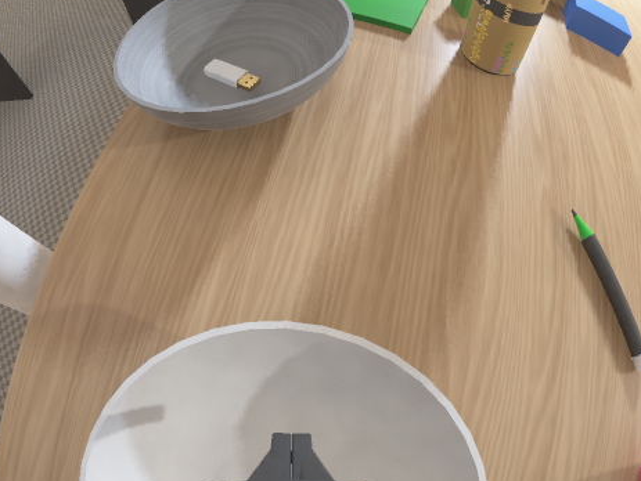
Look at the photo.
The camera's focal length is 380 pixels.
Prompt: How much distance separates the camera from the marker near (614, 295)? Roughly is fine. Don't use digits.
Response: nineteen centimetres

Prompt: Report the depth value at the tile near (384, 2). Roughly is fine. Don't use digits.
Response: thirty centimetres

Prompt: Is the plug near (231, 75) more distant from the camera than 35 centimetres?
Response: no

